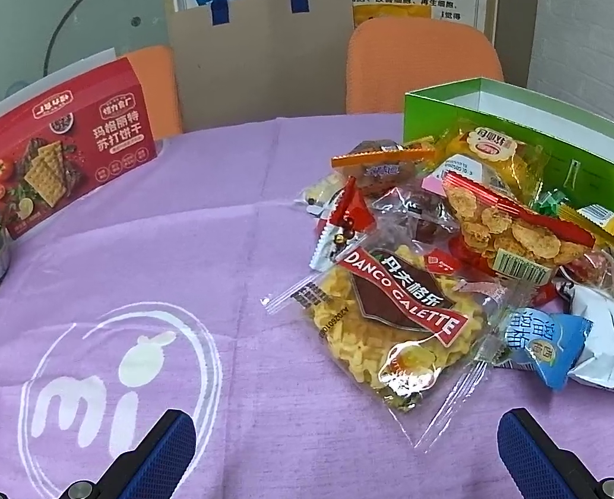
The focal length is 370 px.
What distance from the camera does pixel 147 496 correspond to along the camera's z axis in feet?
0.228

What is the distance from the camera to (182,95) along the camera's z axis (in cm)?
79.4

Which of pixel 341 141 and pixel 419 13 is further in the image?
pixel 419 13

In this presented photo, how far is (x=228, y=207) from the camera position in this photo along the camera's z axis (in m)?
0.322

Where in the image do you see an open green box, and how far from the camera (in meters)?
[571,149], 0.244 meters

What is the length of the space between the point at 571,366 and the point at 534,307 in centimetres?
5.5

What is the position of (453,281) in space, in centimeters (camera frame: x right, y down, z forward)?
(7.9, 1.6, 18.5)

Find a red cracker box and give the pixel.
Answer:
(61, 149)

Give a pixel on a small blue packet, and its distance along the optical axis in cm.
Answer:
(547, 341), 14.5 cm

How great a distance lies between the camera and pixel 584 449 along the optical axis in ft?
0.398

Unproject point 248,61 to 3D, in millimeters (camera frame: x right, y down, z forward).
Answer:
(-143, -438, 763)

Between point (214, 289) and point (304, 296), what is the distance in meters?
0.077

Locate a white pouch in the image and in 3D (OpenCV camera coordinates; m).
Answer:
[613,341], at (0.155, 0.041, 0.134)

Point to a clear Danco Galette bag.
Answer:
(392, 322)

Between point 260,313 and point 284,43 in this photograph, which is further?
point 284,43

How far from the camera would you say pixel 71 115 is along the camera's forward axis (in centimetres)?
35.6

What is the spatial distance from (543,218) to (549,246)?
14 mm

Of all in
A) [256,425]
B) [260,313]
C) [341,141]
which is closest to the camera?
[256,425]

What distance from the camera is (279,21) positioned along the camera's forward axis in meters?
0.718

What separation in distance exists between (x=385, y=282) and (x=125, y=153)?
399 mm

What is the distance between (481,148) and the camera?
0.867ft

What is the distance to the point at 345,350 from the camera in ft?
0.541
